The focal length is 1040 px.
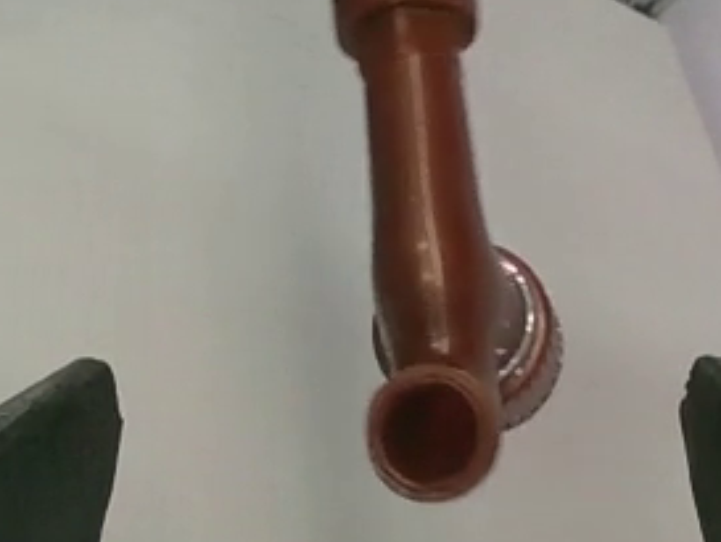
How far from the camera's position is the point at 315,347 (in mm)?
509

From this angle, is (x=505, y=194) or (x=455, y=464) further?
(x=505, y=194)

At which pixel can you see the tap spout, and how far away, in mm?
(431, 424), 158 mm

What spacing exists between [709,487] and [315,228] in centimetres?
42.3

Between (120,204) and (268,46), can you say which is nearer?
(120,204)

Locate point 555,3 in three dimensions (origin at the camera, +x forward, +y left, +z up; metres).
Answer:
(0.835, -0.160, 0.218)

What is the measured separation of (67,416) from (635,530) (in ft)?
1.637

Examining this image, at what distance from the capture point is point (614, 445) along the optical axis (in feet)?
1.958

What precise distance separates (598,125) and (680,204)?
0.089 m

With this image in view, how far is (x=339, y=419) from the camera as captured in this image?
495 millimetres

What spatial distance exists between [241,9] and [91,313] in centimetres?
23.7

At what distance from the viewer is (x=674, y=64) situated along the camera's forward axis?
906mm

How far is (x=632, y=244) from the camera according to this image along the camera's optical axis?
2.354 feet

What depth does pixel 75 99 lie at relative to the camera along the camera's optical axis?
504mm

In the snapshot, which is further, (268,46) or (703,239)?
(703,239)

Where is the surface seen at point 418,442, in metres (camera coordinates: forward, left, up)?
(0.159, -0.009, -0.026)

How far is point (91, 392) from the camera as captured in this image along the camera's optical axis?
0.138 metres

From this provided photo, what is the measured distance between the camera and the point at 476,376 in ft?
0.520
